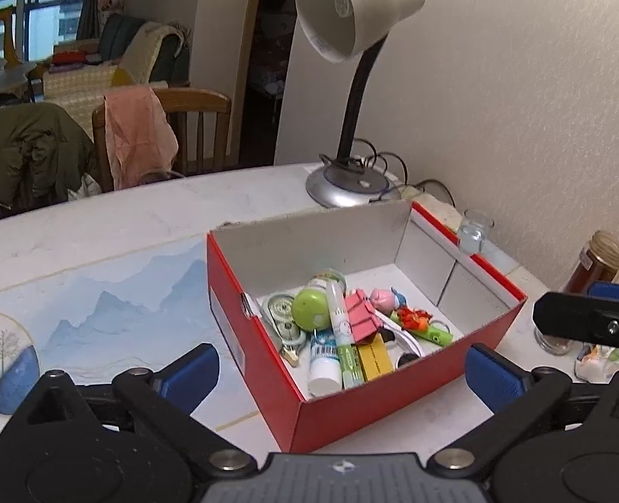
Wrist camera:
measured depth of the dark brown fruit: Not found
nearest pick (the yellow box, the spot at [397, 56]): The yellow box
